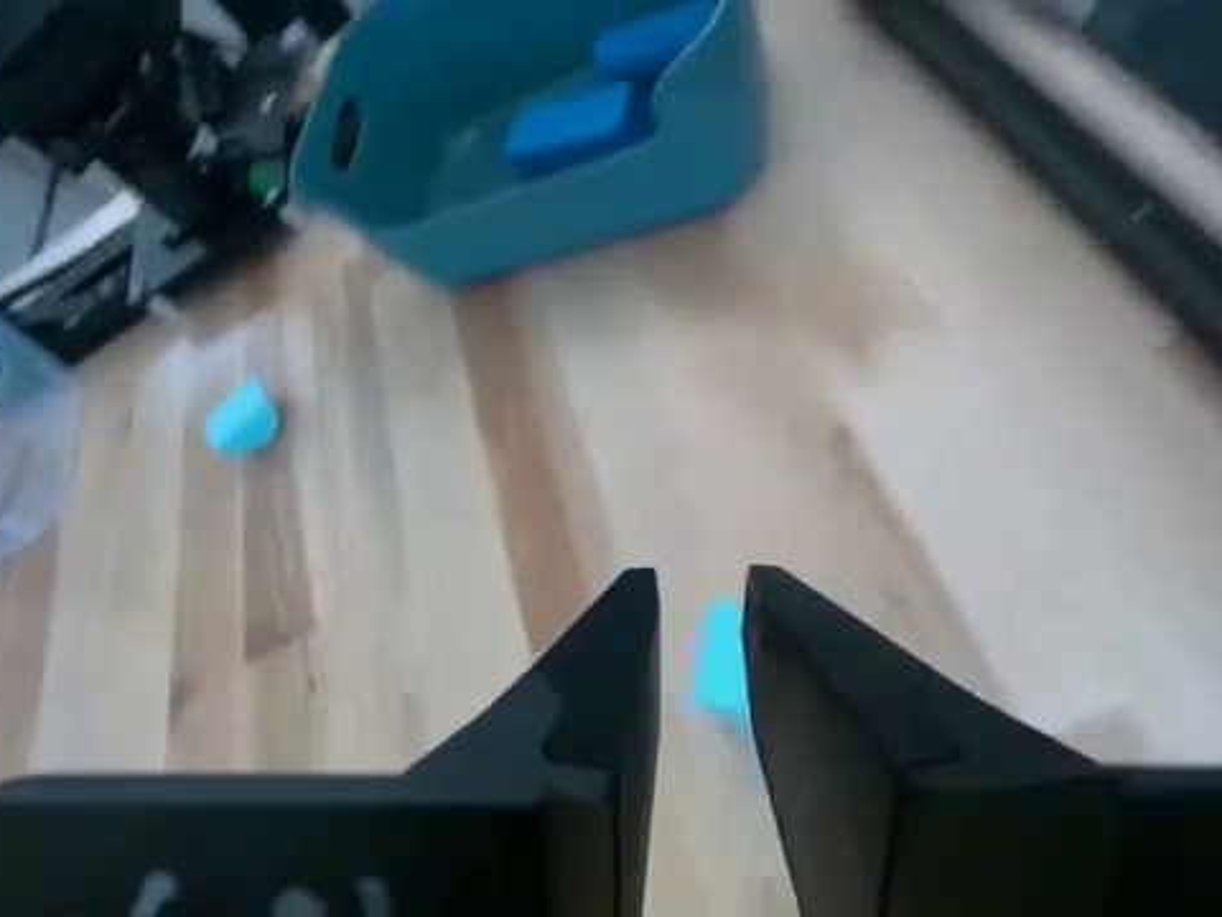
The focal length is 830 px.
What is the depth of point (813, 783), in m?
0.076
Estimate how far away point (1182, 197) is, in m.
0.246
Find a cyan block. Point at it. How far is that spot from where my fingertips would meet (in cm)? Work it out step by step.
Where the fingertips would meet: pixel (704, 611), depth ≈ 10.9 cm
Cyan block: pixel (243, 421), depth ≈ 39.6 cm
Ahead = object depth - fingertip depth = 39.6 - 10.9 = 28.7 cm
Right of the fingertips ≈ -19.3 cm
Down from the fingertips ≈ -4.2 cm
Distance = √(ahead² + right² + down²) = √(28.7² + (-19.3)² + (-4.2)²) = 34.8 cm
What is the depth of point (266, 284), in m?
0.483
